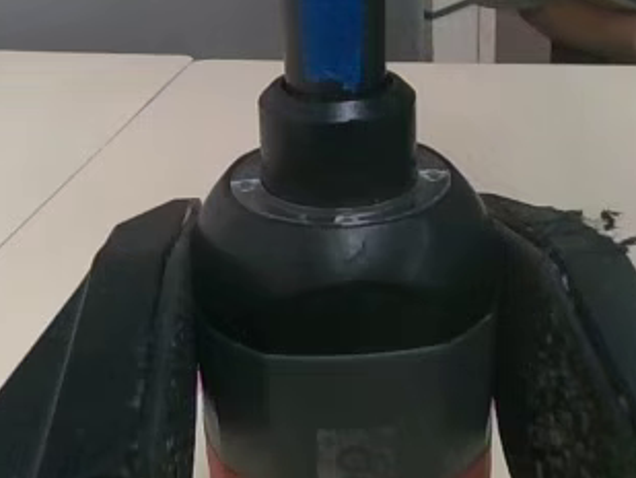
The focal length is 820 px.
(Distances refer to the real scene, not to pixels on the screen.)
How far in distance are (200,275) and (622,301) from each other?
0.04m

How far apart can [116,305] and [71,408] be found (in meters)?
0.01

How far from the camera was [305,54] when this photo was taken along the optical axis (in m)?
0.08

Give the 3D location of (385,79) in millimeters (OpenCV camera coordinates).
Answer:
(7, -16, 82)

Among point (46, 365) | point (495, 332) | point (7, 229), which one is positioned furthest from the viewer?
point (7, 229)

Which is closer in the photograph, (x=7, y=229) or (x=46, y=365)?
(x=46, y=365)

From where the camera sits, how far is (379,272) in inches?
3.06

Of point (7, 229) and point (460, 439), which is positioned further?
point (7, 229)

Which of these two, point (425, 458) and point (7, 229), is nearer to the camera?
point (425, 458)

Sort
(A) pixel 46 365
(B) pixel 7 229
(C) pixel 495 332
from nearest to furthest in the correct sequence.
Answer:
(A) pixel 46 365 → (C) pixel 495 332 → (B) pixel 7 229

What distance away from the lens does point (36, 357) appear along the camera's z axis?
2.74 inches

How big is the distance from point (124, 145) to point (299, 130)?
1.303 feet

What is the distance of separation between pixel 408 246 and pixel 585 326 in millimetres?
17

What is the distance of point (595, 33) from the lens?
2.937 ft

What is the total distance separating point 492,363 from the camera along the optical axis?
91 mm

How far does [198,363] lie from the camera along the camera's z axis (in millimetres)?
89

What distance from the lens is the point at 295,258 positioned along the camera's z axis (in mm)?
79

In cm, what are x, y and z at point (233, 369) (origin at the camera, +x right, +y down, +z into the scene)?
(-0.9, 1.3, 8.5)

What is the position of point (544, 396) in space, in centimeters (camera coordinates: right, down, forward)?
(2.1, 1.5, 7.9)

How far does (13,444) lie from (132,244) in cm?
2.6

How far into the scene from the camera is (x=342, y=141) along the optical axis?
3.09 inches

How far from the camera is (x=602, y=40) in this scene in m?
0.90
